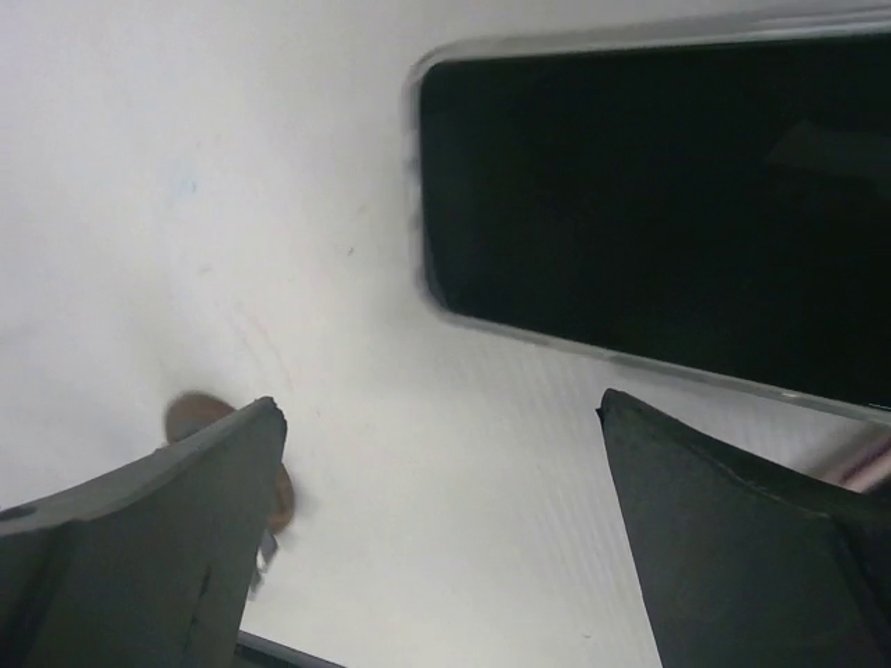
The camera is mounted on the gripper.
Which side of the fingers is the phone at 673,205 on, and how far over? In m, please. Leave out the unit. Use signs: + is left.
-0.051

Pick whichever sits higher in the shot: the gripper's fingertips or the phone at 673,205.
the phone at 673,205

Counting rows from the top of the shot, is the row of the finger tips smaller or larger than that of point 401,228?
larger

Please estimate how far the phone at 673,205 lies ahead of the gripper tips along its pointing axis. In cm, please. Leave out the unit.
1.8

